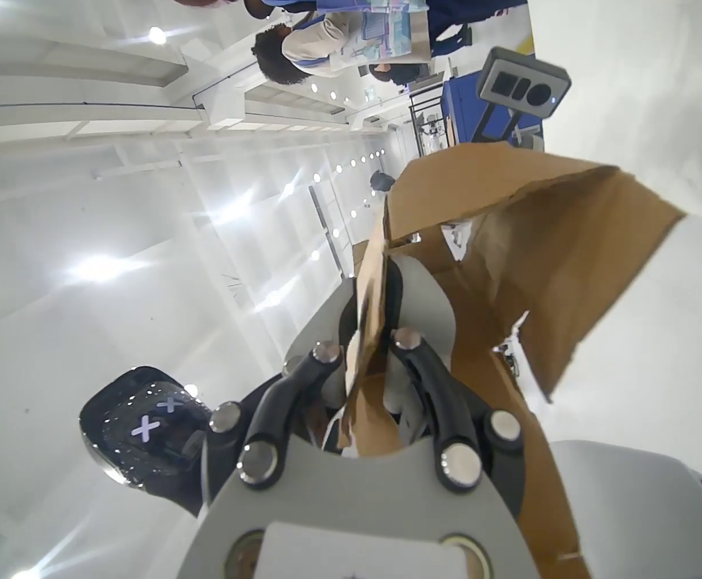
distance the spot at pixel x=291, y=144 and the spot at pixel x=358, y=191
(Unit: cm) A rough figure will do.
approx 220 centimetres

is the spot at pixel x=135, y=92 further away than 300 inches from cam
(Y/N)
N.

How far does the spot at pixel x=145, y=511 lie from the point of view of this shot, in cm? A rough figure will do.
Estimated at 323 centimetres.

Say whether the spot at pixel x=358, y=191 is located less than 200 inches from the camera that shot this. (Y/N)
N.

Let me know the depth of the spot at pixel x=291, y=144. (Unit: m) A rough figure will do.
The depth is 6.14 metres.

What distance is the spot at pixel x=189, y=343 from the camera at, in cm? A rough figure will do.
That's 391 centimetres.

